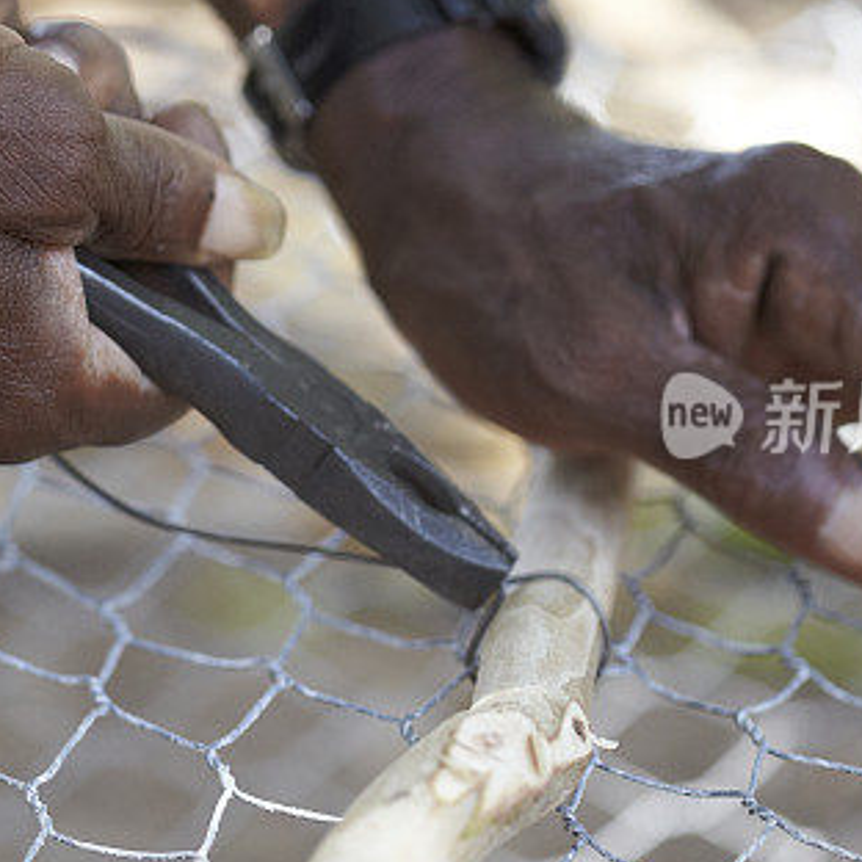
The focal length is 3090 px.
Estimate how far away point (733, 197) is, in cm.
58.7
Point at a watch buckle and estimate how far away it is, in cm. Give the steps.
Location: (277, 95)
Opposite edges: (255, 29), (302, 167)
Span in the image = sqrt((302 - 255)^2 + (167 - 29)^2) = 146 px
Real span: about 3.1 cm
Depth = focal length * real span / span in the image = 3090 * 3.1 / 146 = 65.6 cm
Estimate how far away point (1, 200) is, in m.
0.516
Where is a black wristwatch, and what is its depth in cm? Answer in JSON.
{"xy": [393, 17], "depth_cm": 64.3}
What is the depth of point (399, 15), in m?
0.643
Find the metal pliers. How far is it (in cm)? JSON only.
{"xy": [274, 404], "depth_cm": 54.4}
